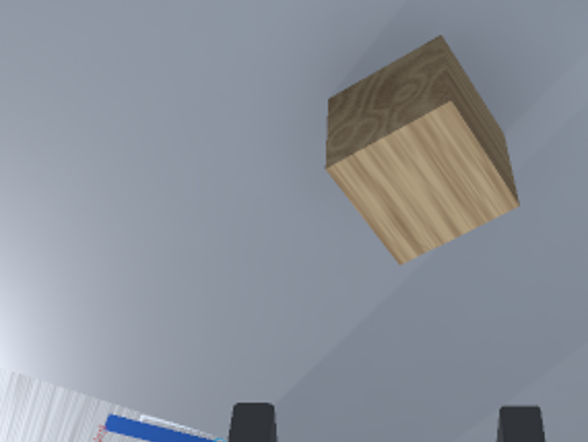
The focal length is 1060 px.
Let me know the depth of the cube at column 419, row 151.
13.1 inches
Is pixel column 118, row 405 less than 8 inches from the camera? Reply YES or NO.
NO
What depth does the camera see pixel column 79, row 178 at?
15.8 inches
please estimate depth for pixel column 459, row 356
17.5 inches
